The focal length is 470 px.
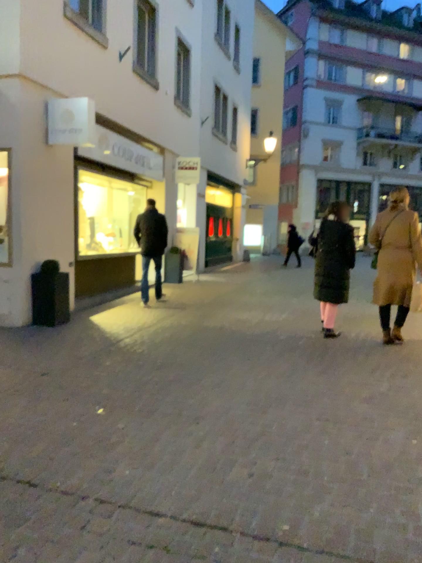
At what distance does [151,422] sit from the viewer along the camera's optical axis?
10.3 feet

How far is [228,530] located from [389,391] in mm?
2053

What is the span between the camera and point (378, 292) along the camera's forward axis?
4.82 m

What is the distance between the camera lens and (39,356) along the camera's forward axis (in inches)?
193

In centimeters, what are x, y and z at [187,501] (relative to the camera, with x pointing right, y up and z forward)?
(-11, -107, 221)

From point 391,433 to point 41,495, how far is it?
2.01 meters

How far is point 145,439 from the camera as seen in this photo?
2883 millimetres

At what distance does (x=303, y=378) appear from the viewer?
13.1ft

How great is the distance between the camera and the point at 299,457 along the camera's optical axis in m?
2.59

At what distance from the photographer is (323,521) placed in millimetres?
2020

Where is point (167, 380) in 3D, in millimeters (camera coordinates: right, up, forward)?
(-369, -901, 4023)

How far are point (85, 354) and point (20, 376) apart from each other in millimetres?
800

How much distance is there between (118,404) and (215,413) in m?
0.75

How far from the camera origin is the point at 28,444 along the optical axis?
2.88 m

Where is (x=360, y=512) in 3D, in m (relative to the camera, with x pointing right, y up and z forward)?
(0.66, -1.04, 2.07)

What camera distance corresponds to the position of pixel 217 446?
2768 millimetres
